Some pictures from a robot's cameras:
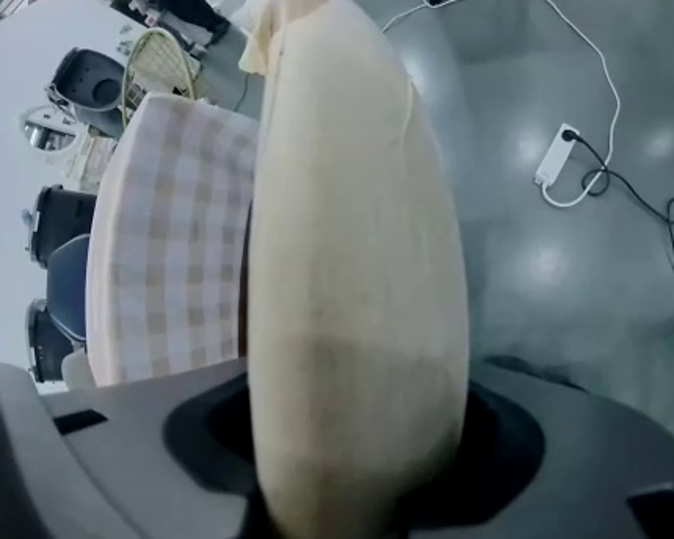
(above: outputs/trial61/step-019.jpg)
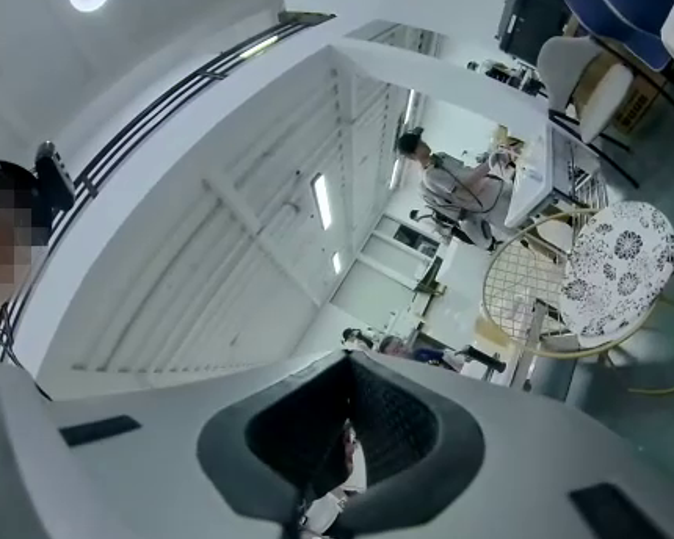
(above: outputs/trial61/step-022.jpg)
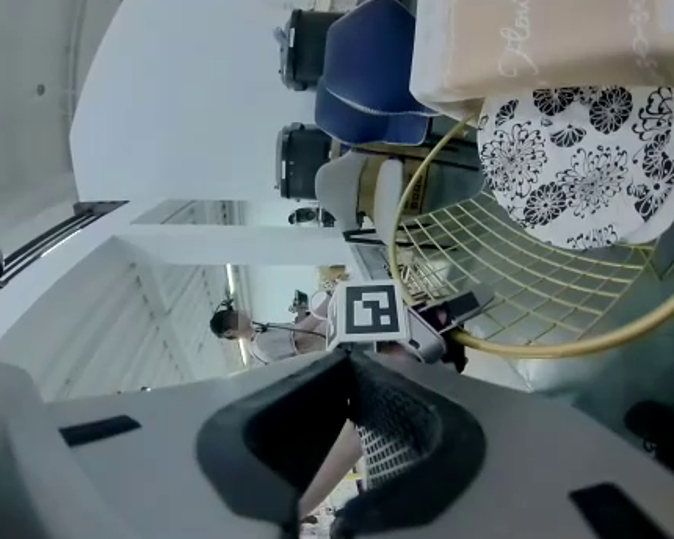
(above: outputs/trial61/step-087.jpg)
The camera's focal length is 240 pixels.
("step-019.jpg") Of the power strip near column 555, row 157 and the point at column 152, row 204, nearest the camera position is the point at column 152, row 204.
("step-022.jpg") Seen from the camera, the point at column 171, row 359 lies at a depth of 225cm.
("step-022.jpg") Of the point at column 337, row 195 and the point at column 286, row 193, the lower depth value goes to the point at column 286, row 193.
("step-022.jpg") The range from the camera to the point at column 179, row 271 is 186cm.
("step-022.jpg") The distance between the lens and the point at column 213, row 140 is 125cm.
